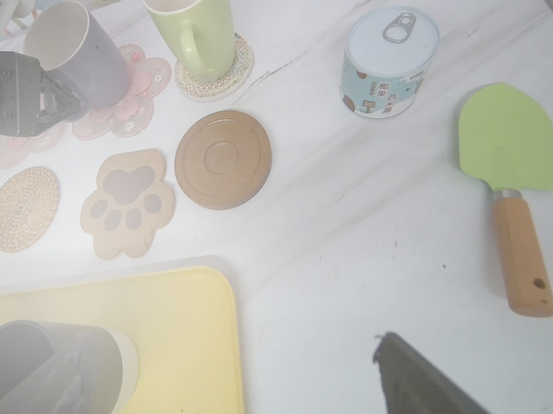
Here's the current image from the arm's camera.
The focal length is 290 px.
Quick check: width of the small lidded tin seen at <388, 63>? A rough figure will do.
7 cm
